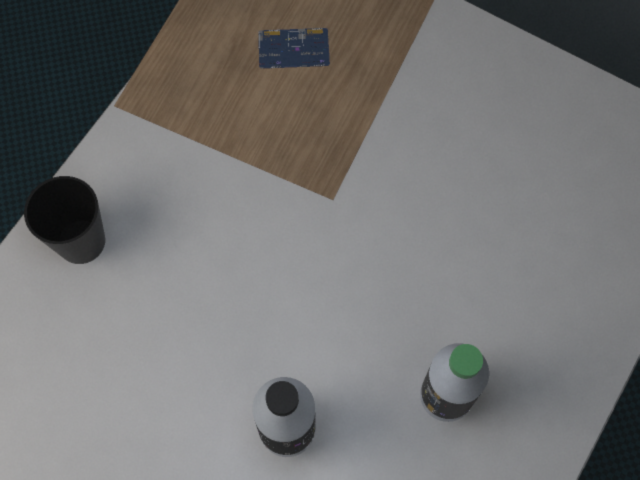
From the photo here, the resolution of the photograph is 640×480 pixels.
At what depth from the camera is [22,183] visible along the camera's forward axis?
6.338ft

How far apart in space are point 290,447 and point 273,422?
0.232 feet

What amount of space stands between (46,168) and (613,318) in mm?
1250

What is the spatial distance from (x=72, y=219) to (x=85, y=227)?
0.055 ft

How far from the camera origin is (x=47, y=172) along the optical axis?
6.367 ft

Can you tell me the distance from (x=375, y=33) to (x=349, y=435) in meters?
0.49

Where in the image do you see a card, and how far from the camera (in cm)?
(293,48), 119.6 cm

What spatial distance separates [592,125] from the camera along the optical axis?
116.0cm

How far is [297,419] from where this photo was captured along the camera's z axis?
0.91 meters

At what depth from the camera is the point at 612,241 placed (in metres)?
1.11

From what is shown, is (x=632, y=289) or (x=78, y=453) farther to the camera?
(x=632, y=289)

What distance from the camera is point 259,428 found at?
36.38 inches

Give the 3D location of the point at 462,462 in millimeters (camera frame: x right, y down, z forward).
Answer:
(148, 232, 1017)

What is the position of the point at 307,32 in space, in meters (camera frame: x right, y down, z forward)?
(-0.015, -0.256, 1.205)

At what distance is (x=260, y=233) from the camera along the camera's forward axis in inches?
43.69

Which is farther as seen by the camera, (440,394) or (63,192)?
(63,192)

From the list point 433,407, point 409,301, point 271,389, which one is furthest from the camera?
point 409,301

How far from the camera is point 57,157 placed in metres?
1.95
